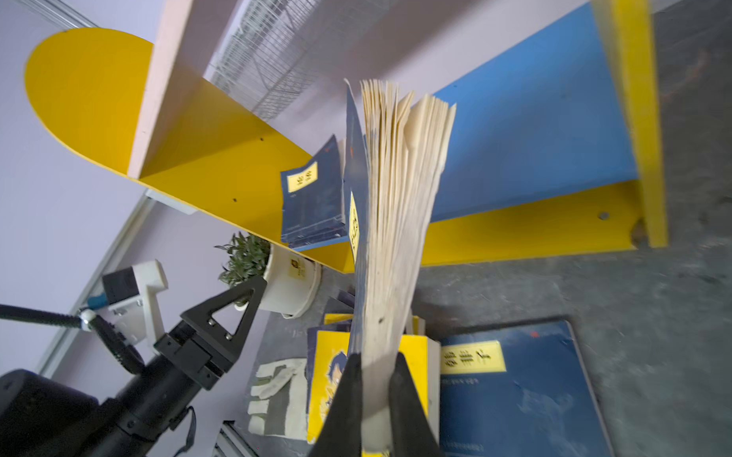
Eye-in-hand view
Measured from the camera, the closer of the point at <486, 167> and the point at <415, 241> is the point at <415, 241>.
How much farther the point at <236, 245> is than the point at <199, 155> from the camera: 7.9 inches.
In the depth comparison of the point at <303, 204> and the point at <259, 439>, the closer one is the point at <303, 204>.
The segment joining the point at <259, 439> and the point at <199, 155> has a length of 22.3 inches.
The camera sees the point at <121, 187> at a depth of 25.2 inches.
